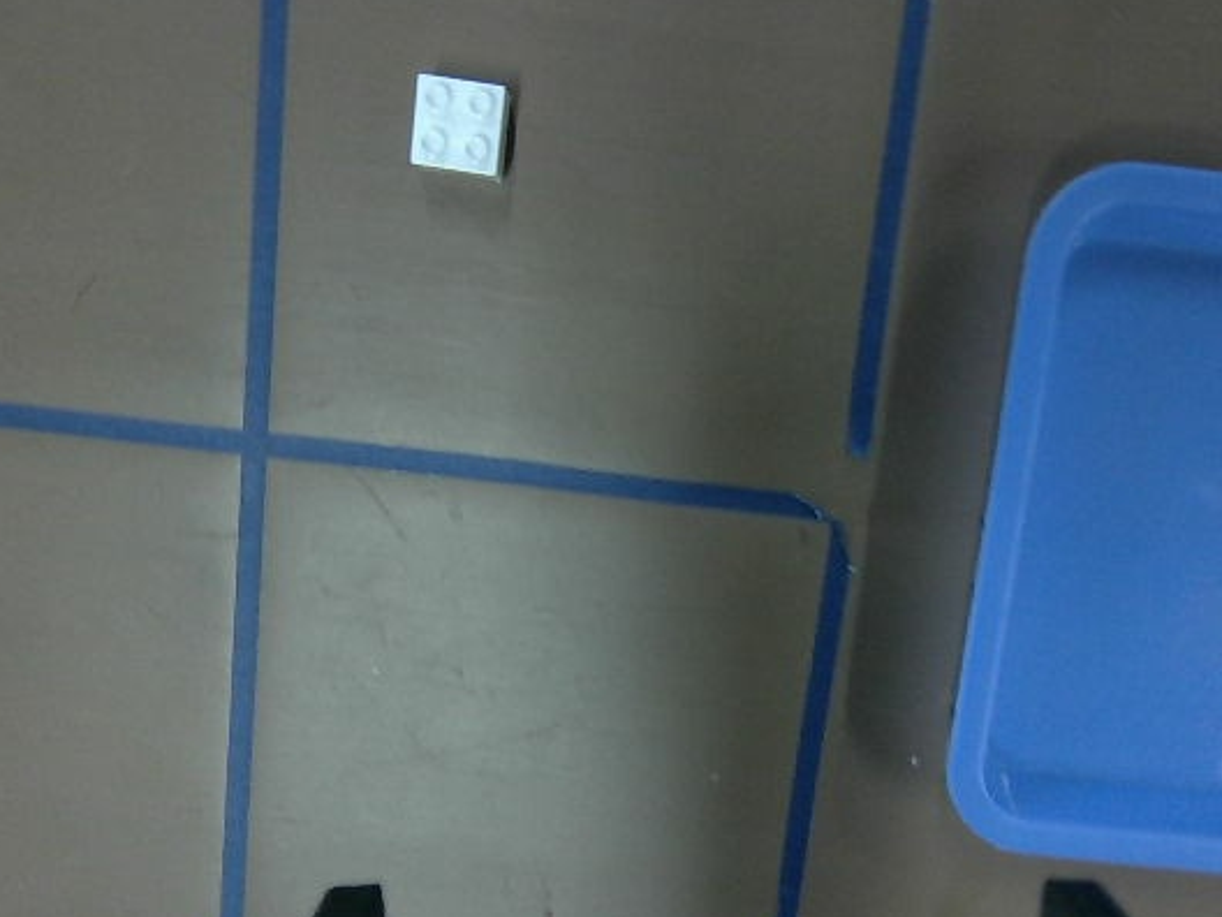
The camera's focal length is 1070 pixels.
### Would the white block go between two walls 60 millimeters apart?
Yes.

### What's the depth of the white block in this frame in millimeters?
400 millimeters.

